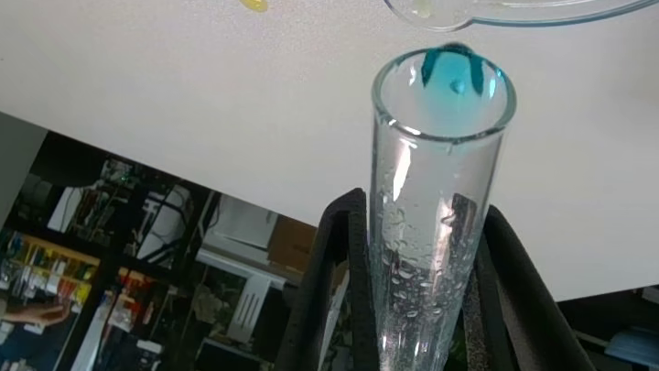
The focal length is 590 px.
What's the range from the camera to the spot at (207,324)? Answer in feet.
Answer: 8.9 feet
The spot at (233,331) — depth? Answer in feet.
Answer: 8.9 feet
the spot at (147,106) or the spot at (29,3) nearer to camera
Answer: the spot at (29,3)
